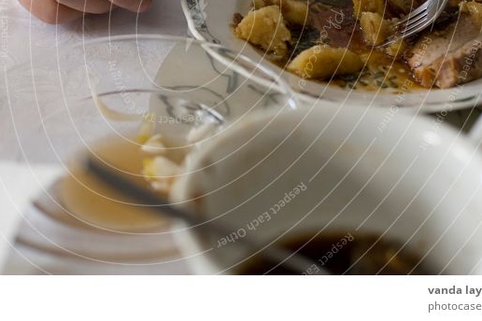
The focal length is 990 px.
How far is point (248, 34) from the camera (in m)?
0.668
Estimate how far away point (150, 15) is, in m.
0.719
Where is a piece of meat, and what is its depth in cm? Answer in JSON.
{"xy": [462, 47], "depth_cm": 64.5}
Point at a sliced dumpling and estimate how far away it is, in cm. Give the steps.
Position in the image: (324, 62)
Edges: (286, 66), (361, 61)
Apparent span = √((361 − 286)² + (66 − 61)²) = 75 px
Real span ≈ 4.9 cm
Depth = focal length × real span / apparent span = 990 × 4.9 / 75 = 64.7 cm
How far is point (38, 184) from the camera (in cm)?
58.2
